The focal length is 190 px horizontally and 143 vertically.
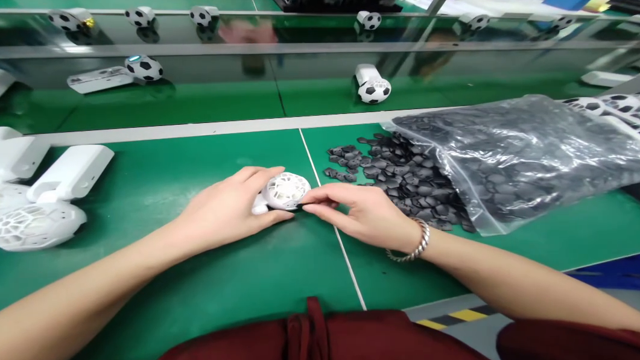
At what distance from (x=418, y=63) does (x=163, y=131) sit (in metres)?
2.582

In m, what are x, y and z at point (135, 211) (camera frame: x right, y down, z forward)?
(-0.246, 0.057, 0.225)

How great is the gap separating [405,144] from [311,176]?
0.179 m

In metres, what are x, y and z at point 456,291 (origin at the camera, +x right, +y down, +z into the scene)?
(0.154, 0.169, 0.264)

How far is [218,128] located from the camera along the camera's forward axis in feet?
1.013

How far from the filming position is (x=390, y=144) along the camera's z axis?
0.353 metres

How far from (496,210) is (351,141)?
23.1cm

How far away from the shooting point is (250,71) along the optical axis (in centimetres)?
140.7

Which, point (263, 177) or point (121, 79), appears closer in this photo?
point (263, 177)

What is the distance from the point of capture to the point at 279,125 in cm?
33.6

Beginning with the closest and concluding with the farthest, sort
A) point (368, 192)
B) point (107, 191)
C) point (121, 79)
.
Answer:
point (368, 192), point (107, 191), point (121, 79)

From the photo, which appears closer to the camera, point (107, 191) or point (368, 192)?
point (368, 192)

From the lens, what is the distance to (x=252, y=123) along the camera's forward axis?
33.0cm

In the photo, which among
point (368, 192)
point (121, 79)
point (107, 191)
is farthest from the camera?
point (121, 79)

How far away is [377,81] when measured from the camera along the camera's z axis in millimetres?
375

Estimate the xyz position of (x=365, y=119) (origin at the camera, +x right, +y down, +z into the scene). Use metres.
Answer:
(0.085, -0.155, 0.360)

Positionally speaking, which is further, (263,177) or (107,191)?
(107,191)

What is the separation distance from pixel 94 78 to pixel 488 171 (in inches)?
28.24

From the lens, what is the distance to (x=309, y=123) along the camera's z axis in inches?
13.70

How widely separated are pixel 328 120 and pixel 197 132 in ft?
0.798

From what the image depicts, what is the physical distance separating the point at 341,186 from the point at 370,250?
0.135m

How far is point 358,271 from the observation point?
0.814 ft

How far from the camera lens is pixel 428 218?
296mm
